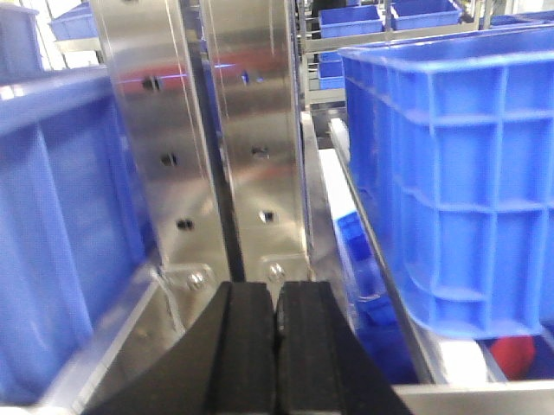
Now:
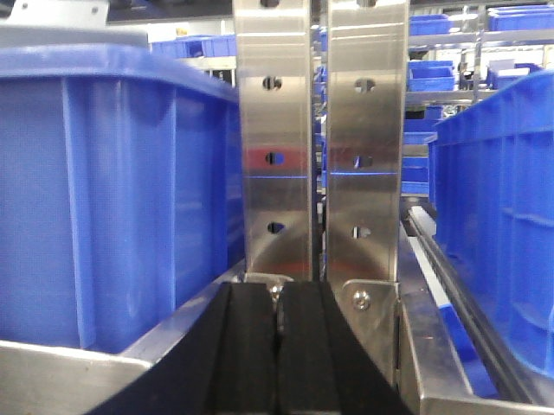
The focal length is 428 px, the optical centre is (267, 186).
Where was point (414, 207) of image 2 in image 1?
[333, 120]
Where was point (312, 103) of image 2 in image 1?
[199, 98]
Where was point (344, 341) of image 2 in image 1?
on the gripper
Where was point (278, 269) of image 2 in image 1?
[194, 259]
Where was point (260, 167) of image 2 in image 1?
[156, 170]
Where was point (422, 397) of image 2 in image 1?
hidden
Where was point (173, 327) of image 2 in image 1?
[93, 355]
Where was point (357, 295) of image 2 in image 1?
[271, 268]
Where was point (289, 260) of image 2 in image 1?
[203, 250]
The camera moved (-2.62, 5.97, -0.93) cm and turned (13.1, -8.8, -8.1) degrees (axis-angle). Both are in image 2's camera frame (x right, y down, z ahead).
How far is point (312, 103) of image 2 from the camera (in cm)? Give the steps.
In image 1: (199, 98)
Lens distortion: small
Without the rotation = (199, 98) rotated by (-13.1, 8.8, 8.1) degrees = (272, 194)
Shift in y = 194 - 103 = 91 px
Pixels from centre = 194 - 186 = 8 px
Depth = (focal length × move down - pixels from centre × move ahead) / shift = (428 × 5.97 - 8 × (-0.93)) / 91 = (2555.16 - (-7.44)) / 91 = 2562.6 / 91 = 28.2 cm
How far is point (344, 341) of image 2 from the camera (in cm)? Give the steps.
In image 1: it moves with the camera, so can't triangulate
Depth by eye ≈ 8.6 cm
